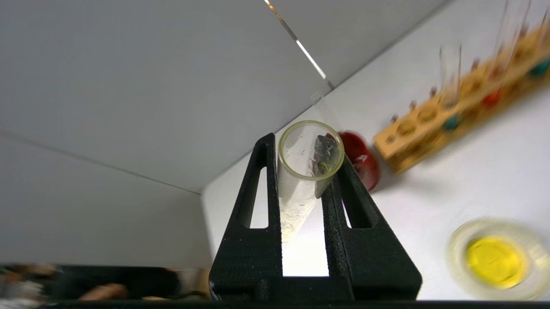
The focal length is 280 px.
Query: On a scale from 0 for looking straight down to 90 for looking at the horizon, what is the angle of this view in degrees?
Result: 40 degrees.
